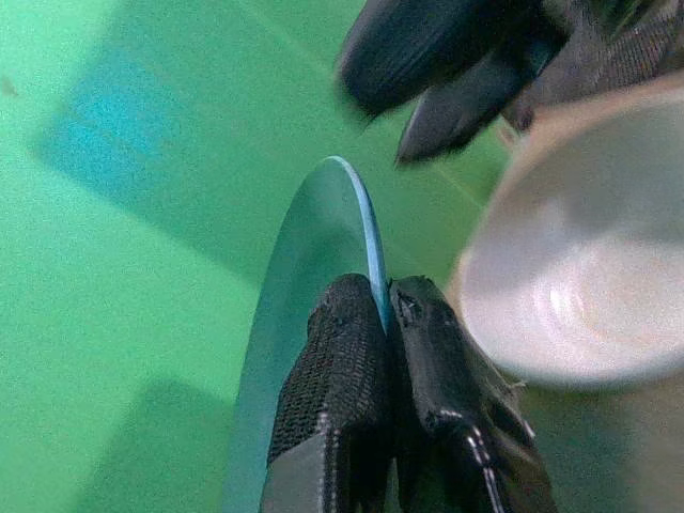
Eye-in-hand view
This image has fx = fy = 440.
the surface at (63, 371) depth (cm):
28
point-to-point distance the surface at (63, 371)–the surface at (27, 61) (cm):
20
estimated depth of the surface at (44, 111) (cm):
27
the surface at (231, 52)/the surface at (507, 153) closer to camera:
surface at (231, 52)
